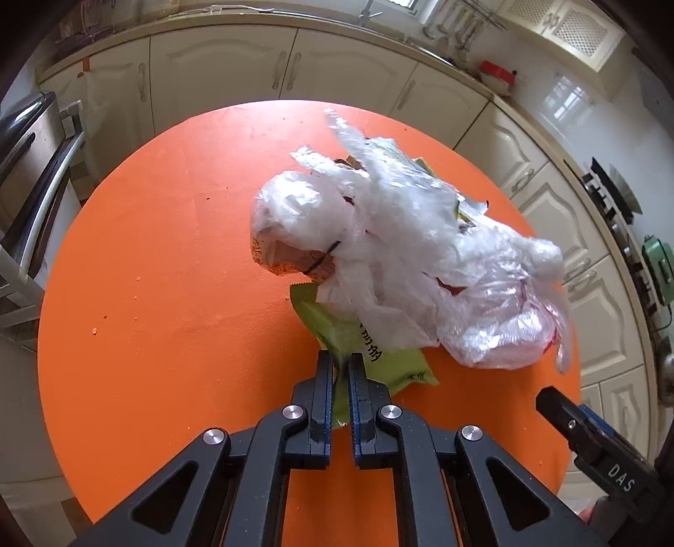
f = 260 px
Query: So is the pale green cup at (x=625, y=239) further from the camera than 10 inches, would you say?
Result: I'd need a view that shows the pale green cup, and this one doesn't.
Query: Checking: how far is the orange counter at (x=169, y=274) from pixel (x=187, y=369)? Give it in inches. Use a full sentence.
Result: The distance from the orange counter at (x=169, y=274) to pixel (x=187, y=369) is 2.7 inches.
